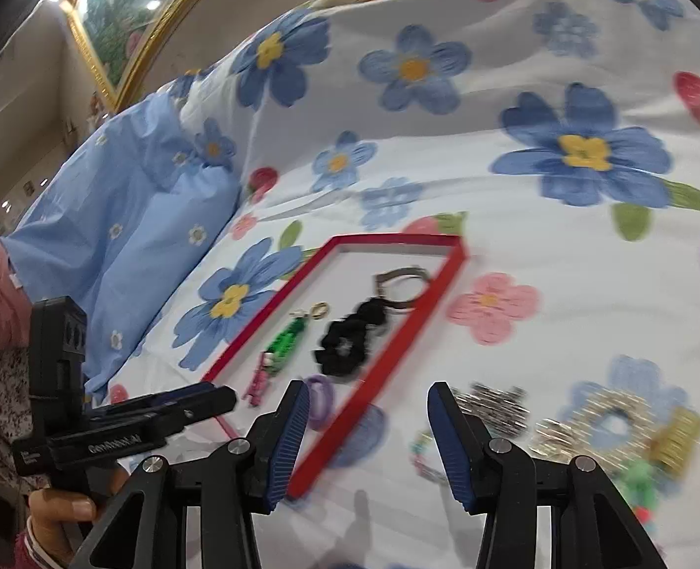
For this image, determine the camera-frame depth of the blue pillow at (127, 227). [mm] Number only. 676
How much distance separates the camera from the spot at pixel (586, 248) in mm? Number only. 222
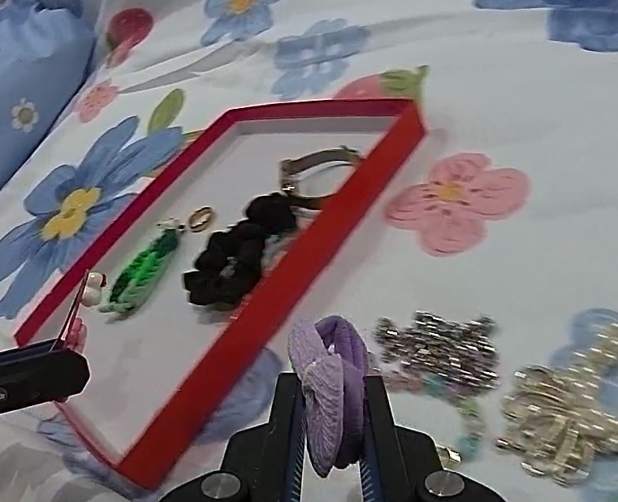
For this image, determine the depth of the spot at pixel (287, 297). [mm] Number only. 263
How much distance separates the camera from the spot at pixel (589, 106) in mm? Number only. 264
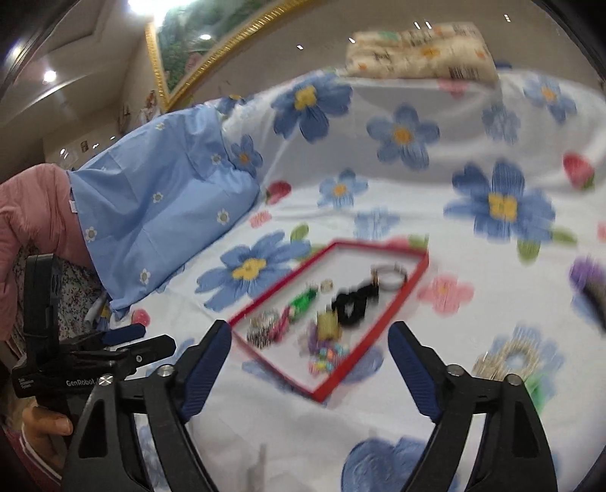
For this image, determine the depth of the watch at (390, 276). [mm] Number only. 367
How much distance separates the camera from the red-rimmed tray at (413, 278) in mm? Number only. 314
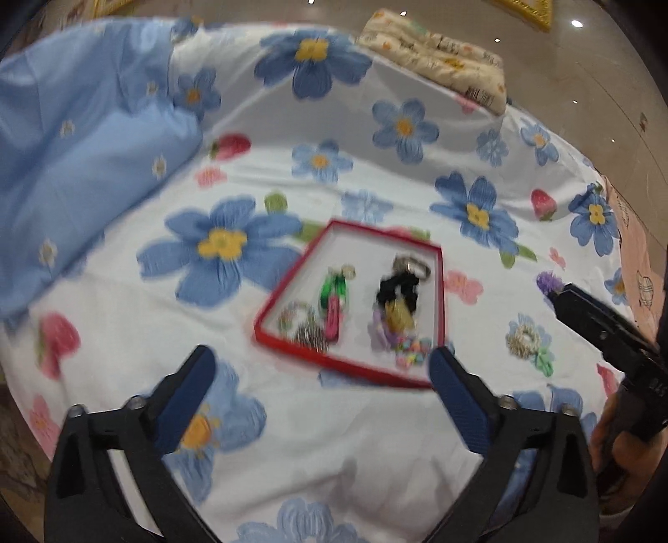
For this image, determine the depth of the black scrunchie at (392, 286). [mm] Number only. 348
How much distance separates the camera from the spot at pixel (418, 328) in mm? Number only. 316
